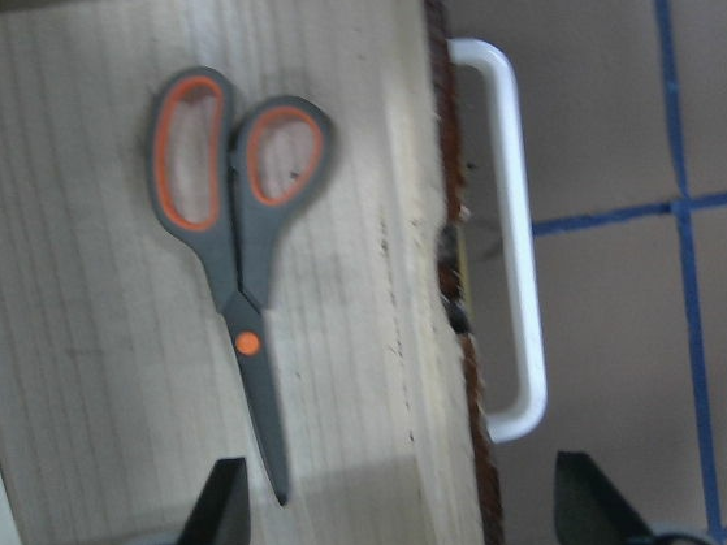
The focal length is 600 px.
Between the point at [624, 181] and the point at [399, 243], the one closer to the camera is the point at [399, 243].
Along the camera's viewing axis, the point at [81, 544] is 27.7 centimetres out.
The estimated distance from the point at [399, 243] to the point at [347, 74] is 7.9 centimetres.
The camera sees the point at [250, 221] at a depth of 26.1 centimetres.
The point at [225, 323] and the point at [250, 221] are 4.9 centimetres apart.
From the camera's viewpoint, the farther of the point at [548, 31] and the point at [225, 323] is the point at [548, 31].
In camera coordinates, the point at [347, 74] has a depth of 26.8 centimetres.
